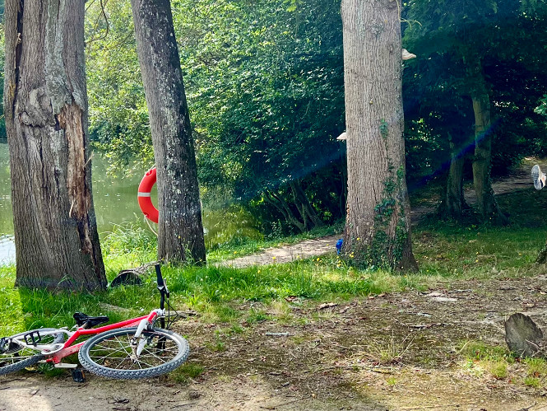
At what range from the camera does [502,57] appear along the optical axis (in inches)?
581

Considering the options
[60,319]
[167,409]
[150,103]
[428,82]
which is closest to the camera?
[167,409]

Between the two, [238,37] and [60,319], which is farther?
[238,37]

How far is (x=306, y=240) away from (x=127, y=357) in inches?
435

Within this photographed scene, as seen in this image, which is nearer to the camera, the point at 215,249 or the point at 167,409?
the point at 167,409

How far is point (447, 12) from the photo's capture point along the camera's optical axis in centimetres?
1382

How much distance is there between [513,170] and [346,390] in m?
19.2

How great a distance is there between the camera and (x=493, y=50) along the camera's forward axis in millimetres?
14582

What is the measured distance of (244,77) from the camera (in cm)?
1700

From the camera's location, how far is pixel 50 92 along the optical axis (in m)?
7.54

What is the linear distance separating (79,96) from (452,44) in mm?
8489

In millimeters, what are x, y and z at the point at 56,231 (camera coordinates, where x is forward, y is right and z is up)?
(7794, -2130, -250)

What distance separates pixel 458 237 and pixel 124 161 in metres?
12.6

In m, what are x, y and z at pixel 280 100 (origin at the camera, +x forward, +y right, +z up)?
(16.22, 0.15, 2.13)

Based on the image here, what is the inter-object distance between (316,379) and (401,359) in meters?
0.74

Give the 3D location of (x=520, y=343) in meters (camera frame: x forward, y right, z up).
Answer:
(5.83, 1.77, -0.99)

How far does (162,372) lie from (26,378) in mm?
1142

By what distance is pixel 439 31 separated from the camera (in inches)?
549

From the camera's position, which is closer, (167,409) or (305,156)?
(167,409)

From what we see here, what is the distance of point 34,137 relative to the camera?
760 centimetres

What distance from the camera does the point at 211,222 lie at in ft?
72.9

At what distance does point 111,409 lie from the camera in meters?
5.02

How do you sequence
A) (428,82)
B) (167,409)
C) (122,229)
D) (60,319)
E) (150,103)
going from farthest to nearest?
(122,229) → (428,82) → (150,103) → (60,319) → (167,409)
